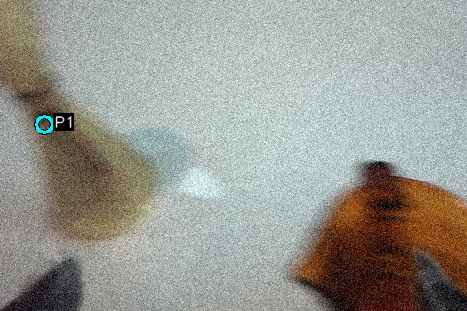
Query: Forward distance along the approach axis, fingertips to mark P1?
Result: 0.07 m.
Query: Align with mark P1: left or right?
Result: Left.
